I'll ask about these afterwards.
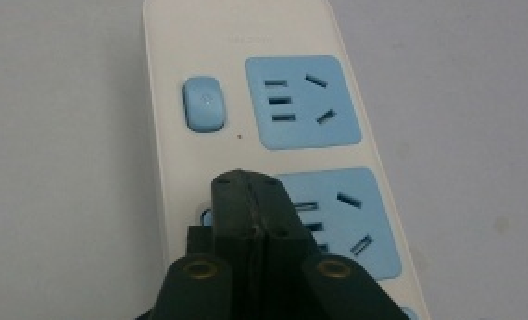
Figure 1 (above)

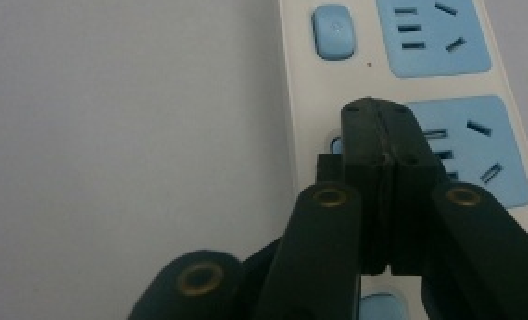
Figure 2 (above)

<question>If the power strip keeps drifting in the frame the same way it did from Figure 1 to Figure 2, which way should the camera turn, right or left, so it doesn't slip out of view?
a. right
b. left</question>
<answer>a. right</answer>
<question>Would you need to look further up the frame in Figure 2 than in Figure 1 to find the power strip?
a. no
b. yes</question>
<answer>b. yes</answer>
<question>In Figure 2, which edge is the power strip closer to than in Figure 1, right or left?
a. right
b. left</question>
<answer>a. right</answer>
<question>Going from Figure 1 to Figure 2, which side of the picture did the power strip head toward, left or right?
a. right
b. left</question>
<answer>a. right</answer>
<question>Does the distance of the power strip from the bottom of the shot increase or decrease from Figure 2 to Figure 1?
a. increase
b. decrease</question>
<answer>b. decrease</answer>
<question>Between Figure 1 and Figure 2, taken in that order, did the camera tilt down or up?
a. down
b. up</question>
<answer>a. down</answer>
